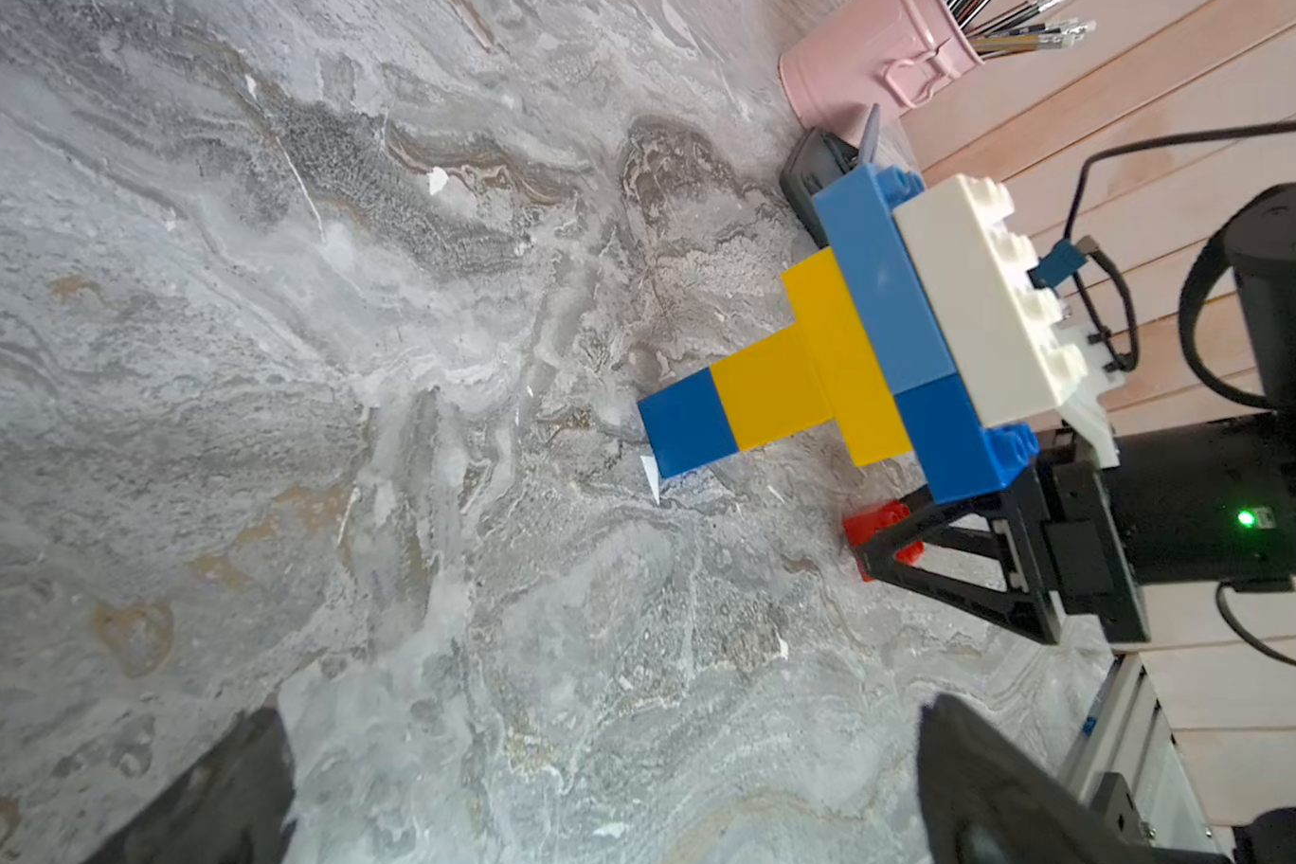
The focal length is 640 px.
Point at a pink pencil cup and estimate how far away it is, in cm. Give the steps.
Position in the image: (890, 46)
Endpoints: (841, 7), (913, 108)
Span in the image = √((913 - 841)² + (108 - 7)²) = 124 px
Physical span ≈ 8.4 cm
Distance from the camera = focal length × physical span / span in the image = 640 × 8.4 / 124 = 43.4 cm
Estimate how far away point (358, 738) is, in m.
0.15
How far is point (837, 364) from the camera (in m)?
0.19
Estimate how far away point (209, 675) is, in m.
0.14
